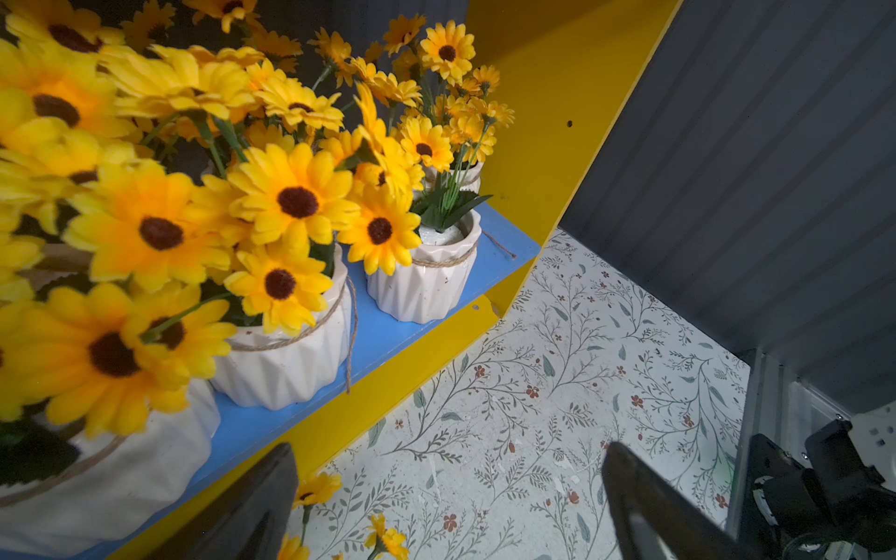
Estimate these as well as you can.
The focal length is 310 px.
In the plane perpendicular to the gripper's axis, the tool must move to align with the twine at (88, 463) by 13.1 cm left and 1.9 cm down.
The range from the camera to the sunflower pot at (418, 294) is 24.3 cm.
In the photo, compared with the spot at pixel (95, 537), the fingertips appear higher.
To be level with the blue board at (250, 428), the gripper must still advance 6.9 cm.
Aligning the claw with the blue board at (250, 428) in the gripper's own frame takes 12.0 cm left and 7.3 cm down.
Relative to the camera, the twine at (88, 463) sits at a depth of 11.4 cm.
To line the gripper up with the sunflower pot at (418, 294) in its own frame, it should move 2.3 cm left and 3.1 cm down.
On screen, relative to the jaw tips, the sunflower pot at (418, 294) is higher.
